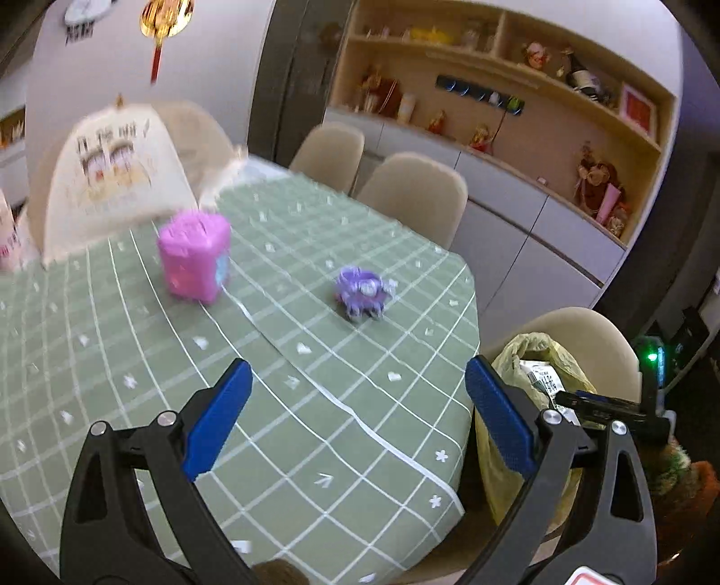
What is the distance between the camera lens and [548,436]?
0.059m

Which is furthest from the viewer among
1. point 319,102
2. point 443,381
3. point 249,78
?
point 249,78

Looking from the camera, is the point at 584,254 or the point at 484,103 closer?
the point at 584,254

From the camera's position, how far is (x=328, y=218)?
1.918ft

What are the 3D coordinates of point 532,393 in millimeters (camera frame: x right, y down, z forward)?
(184, 112, 233)

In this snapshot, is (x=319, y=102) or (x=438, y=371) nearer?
(x=438, y=371)

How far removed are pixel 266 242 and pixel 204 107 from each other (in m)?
1.876

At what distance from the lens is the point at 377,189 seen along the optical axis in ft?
3.384

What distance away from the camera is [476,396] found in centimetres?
10.0

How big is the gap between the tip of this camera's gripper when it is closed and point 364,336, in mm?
218

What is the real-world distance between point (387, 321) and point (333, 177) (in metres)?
1.009

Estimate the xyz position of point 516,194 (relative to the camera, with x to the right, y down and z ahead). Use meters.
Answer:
(0.659, -0.386, 0.964)

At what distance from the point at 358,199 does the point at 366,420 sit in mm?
963

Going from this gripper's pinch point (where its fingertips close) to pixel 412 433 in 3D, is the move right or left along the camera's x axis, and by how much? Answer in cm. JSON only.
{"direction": "right", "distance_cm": 5.8}

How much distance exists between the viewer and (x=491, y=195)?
103.5 cm

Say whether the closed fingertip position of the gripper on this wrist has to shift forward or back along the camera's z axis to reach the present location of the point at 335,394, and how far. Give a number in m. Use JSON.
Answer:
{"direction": "forward", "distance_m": 0.142}

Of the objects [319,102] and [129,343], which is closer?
[129,343]

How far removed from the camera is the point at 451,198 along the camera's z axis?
34.87 inches

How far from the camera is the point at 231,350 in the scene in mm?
279

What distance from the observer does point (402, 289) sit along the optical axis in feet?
1.460

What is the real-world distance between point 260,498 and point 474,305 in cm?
43.4

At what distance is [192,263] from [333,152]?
3.648ft

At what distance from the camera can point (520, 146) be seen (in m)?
1.068

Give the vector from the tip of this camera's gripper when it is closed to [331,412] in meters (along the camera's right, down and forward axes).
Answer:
(-0.026, 0.090, 0.125)

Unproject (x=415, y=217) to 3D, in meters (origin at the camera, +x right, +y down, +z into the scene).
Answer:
(0.209, -0.253, 0.967)

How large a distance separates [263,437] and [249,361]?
8.9 centimetres

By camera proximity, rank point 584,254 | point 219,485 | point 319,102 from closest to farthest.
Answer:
point 219,485, point 584,254, point 319,102
